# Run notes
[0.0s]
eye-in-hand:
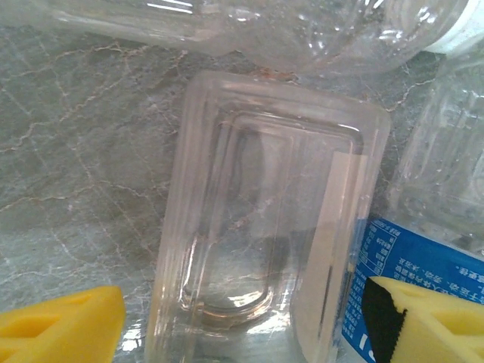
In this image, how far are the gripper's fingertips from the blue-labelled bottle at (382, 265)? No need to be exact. 67 mm
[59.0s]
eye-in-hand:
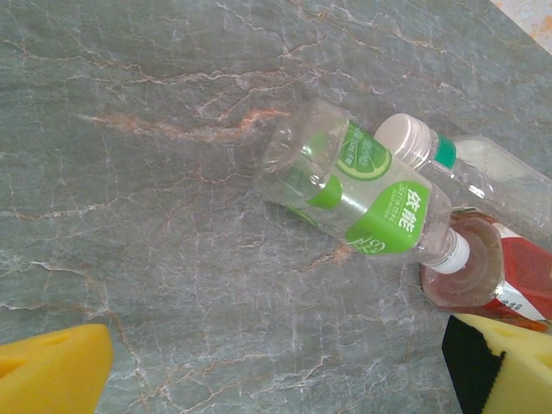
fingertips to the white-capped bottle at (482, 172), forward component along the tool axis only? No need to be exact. 166 mm
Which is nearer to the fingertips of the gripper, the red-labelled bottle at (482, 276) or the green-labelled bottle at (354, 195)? the green-labelled bottle
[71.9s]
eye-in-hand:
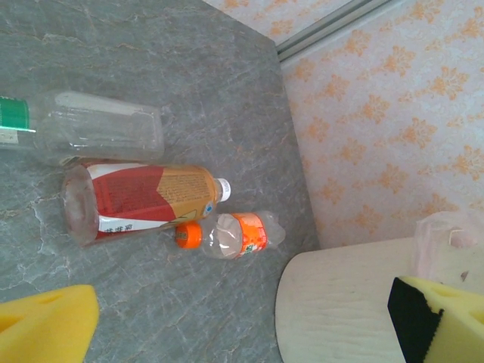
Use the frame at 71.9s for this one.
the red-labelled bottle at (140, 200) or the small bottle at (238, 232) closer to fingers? the red-labelled bottle
